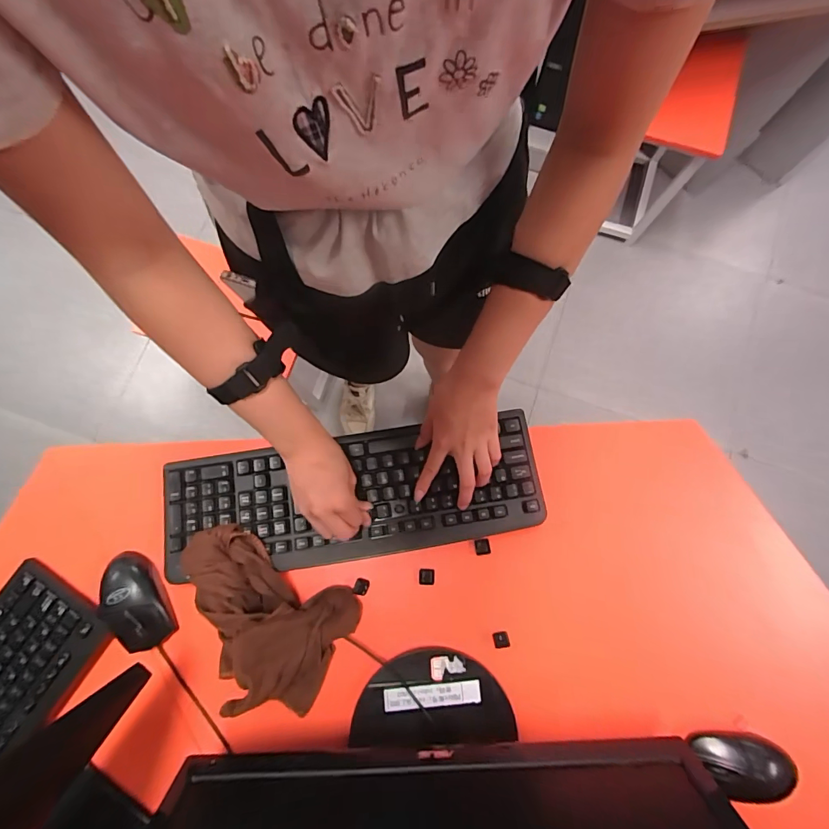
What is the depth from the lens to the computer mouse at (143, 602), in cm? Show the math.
Edges: (117, 555), (159, 647)
Physical size across the view ≈ 11.3 cm
Apparent size = sqrt((159 - 117)^2 + (647 - 555)^2) = 101 px
Focal length ≈ 430 px
Depth = focal length * physical size / apparent size = 430 * 11.3 / 101 = 48.1 cm
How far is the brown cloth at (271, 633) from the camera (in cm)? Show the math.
Edges: (235, 525), (235, 717)
Physical size across the view ≈ 20.1 cm
Apparent size = 717 - 525 = 192 px
Depth = focal length * physical size / apparent size = 430 * 20.1 / 192 = 45.0 cm
